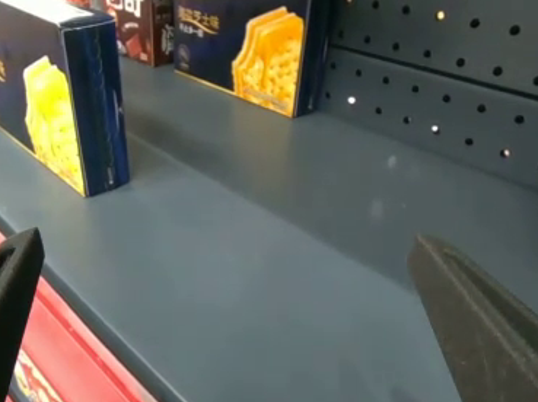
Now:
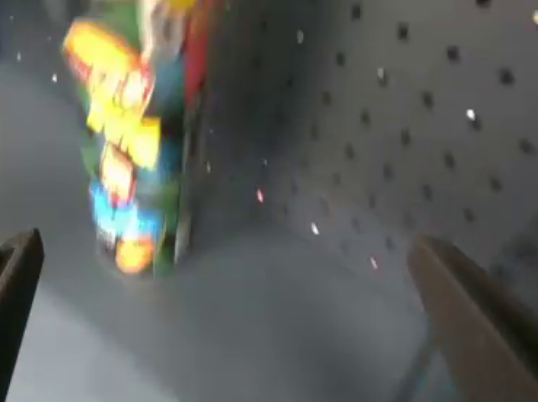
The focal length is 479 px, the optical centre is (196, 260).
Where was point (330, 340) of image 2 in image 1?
out of view
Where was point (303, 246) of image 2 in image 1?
out of view
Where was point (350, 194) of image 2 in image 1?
out of view
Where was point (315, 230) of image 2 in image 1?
out of view
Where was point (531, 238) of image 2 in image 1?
out of view
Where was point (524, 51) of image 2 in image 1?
out of view
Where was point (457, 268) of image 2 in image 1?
on the gripper
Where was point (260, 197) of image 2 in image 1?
out of view
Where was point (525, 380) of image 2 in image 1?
on the gripper
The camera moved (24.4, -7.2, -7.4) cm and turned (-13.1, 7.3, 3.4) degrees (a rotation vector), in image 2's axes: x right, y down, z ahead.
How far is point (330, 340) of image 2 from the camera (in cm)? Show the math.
Match in image 1: out of view, so can't triangulate
Depth by eye ≈ 33.0 cm
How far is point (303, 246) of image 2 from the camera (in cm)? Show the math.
Match in image 1: out of view, so can't triangulate
Depth by eye ≈ 36.3 cm
